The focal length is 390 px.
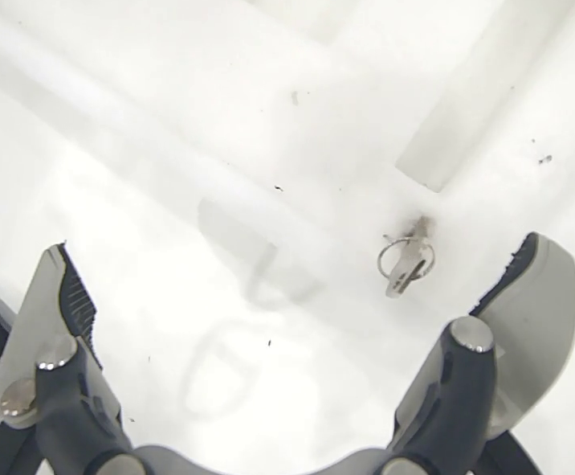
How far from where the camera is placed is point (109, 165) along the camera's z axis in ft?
0.72

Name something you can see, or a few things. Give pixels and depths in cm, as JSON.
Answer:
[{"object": "foam block", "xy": [163, 79], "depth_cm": 16.6}]

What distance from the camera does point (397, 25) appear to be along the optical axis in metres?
0.14

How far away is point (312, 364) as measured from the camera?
0.703ft

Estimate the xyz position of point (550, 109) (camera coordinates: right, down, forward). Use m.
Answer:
(0.097, -0.047, 0.138)

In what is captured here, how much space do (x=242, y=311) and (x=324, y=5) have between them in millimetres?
157

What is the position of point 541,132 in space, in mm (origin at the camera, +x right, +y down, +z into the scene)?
(94, -39, 140)

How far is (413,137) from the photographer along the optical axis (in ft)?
0.49

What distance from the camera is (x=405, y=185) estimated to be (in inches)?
6.00

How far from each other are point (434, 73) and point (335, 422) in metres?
0.18

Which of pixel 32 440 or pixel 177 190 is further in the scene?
pixel 177 190

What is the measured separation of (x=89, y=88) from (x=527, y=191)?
195 millimetres

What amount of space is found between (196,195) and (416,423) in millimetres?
168

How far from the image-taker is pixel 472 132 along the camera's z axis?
146mm

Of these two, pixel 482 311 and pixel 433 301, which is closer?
pixel 482 311

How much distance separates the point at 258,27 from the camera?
154 millimetres

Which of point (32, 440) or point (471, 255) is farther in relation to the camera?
point (471, 255)

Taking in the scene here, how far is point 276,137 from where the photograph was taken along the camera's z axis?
0.522ft
